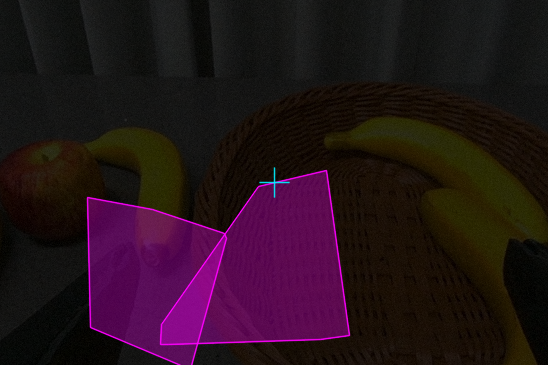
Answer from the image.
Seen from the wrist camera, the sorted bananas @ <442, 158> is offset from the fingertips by 127 mm right.
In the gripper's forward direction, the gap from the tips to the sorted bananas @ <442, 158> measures 236 mm.
